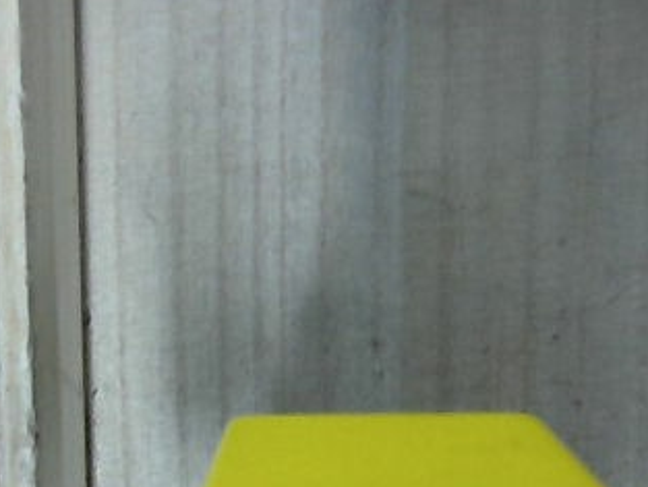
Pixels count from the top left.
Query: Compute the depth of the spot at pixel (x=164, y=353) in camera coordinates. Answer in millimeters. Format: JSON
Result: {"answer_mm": 233}
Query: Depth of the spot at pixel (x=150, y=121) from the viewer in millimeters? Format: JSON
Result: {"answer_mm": 231}
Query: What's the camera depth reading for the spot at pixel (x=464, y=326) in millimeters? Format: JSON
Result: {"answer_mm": 231}
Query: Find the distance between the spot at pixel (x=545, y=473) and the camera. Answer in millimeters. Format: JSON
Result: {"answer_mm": 124}
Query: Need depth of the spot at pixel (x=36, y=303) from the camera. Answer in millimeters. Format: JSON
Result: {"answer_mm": 199}
